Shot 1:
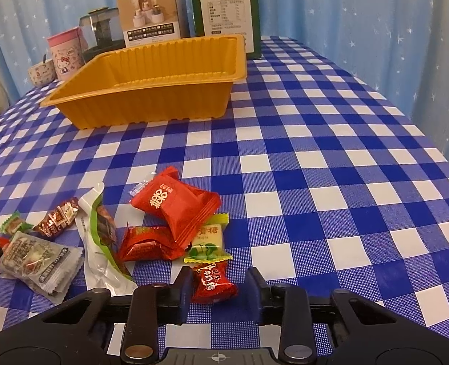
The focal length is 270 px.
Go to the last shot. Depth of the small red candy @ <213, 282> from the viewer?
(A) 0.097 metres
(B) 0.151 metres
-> B
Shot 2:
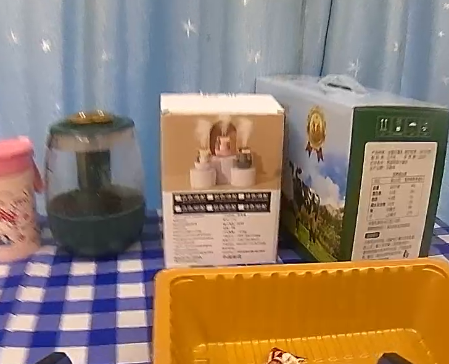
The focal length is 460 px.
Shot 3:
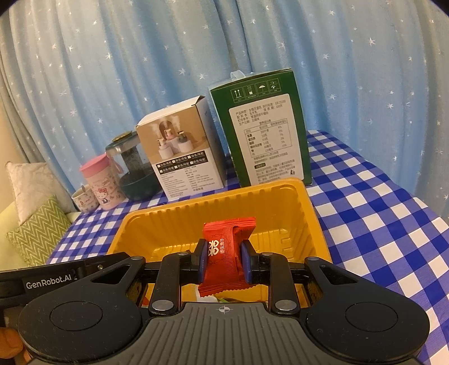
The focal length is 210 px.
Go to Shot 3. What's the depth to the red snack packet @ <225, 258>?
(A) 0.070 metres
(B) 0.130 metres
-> B
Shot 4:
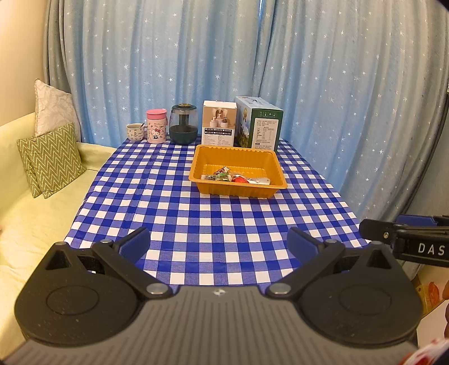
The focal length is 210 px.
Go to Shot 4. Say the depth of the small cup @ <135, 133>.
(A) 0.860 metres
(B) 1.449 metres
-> A
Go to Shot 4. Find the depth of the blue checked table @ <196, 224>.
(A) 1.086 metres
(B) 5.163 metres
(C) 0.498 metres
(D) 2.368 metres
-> C
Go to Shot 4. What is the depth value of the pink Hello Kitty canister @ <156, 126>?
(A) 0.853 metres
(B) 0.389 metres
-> A
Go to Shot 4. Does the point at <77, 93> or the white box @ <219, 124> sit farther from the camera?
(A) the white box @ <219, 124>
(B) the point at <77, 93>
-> B
